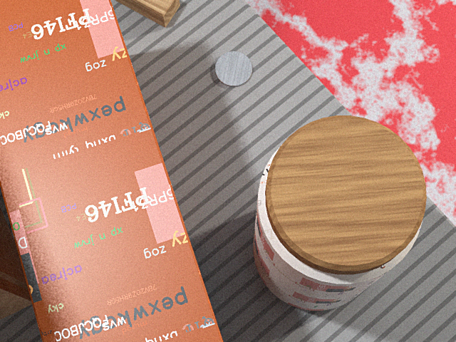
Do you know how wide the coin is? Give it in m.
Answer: 0.022 m
